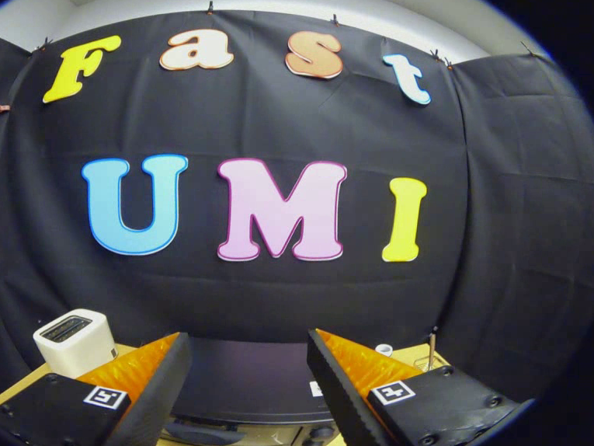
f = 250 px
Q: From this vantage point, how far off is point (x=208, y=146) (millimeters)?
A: 682 mm
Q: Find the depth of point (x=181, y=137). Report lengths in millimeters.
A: 661 mm
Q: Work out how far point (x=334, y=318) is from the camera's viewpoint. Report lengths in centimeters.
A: 81.3 cm
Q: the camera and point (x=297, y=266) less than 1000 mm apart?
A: yes
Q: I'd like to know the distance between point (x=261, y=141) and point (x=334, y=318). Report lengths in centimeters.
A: 69.7 cm
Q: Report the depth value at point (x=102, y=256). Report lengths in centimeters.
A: 63.1 cm
